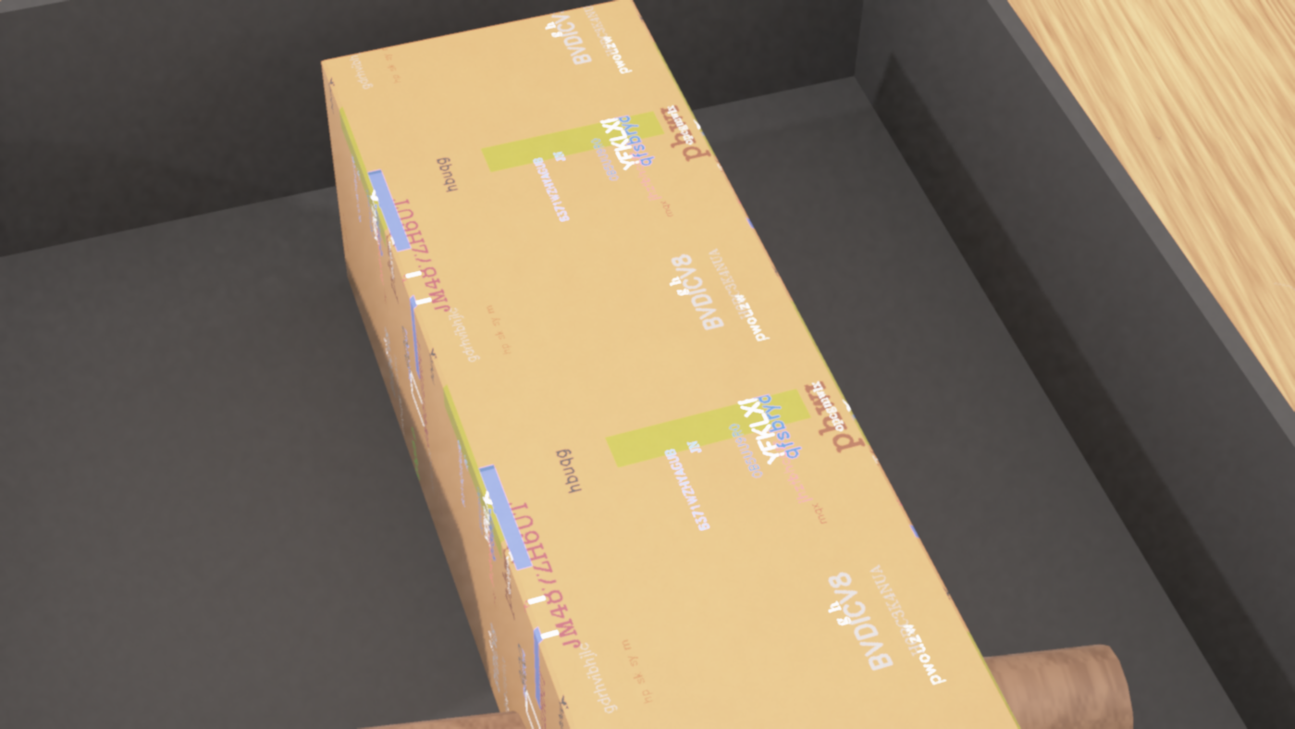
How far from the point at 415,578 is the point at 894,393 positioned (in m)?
0.120

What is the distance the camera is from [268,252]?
0.515 metres

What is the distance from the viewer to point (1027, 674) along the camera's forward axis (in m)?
0.410

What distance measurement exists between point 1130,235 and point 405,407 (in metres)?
0.158

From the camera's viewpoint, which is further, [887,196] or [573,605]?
[887,196]

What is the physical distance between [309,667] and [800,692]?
127 mm

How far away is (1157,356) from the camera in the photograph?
1.419 feet

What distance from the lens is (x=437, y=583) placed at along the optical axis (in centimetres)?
45.2

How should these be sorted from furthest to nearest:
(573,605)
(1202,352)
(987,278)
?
(987,278), (1202,352), (573,605)

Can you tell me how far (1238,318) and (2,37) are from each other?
296 mm

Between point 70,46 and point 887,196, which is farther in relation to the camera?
point 887,196

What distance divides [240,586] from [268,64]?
0.415 ft

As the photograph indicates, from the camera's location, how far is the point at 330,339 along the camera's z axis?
497 millimetres

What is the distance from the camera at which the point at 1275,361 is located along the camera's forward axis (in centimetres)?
50.3

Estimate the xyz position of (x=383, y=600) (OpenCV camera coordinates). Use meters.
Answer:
(-0.056, 0.050, 0.448)

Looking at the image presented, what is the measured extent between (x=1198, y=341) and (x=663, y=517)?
0.380ft

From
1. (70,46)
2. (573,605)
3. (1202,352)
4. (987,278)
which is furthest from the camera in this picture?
(987,278)

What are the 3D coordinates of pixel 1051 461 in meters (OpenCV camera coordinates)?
(0.091, 0.022, 0.478)

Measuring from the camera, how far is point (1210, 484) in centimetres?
42.3

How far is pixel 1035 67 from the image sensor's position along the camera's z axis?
1.500 ft

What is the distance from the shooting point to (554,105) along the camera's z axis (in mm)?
449

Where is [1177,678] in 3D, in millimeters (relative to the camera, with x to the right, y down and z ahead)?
(111, 65, 440)

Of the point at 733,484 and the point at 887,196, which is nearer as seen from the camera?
the point at 733,484
